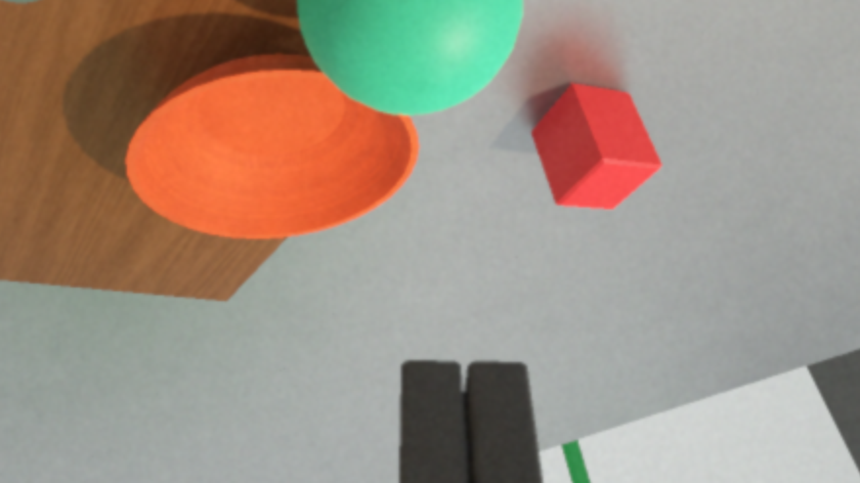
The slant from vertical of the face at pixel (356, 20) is 40°.
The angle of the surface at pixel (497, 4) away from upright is 40°.
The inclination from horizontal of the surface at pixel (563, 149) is 90°.
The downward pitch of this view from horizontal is 27°.
